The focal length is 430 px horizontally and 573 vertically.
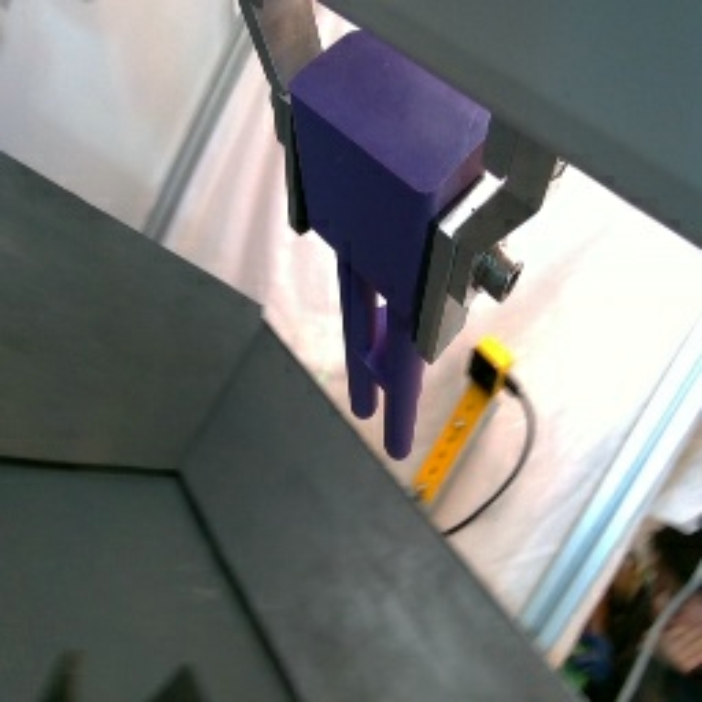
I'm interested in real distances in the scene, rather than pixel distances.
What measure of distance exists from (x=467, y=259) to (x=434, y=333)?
0.025 m

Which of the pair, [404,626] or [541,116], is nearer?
[541,116]

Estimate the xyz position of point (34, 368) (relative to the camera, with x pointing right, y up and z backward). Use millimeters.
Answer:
(-286, -10, -394)

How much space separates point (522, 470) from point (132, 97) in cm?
92.0

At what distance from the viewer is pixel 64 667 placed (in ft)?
0.705

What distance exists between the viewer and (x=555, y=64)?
0.068m

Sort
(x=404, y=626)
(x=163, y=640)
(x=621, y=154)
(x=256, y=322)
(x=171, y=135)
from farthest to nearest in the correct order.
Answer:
(x=171, y=135), (x=256, y=322), (x=404, y=626), (x=163, y=640), (x=621, y=154)

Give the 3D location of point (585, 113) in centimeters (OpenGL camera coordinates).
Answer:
(3.9, 2.9, -6.8)

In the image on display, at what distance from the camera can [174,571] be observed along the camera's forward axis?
0.415 metres

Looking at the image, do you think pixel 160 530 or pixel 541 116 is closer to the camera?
pixel 541 116

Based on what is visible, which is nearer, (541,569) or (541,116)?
(541,116)

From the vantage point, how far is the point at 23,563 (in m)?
0.322

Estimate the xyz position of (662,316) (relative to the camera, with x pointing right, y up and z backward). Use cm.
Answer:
(38.1, 3.3, -50.7)

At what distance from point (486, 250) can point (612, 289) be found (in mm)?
527

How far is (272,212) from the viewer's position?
858 mm

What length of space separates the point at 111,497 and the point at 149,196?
2.313 ft

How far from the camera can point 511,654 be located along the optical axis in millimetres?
422

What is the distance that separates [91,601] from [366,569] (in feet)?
0.847

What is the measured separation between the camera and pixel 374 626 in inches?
16.91

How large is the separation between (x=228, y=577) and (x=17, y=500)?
20.1 cm

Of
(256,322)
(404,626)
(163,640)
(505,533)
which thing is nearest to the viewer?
(163,640)

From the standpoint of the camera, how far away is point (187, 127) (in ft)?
3.226

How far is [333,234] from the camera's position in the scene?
0.496 ft
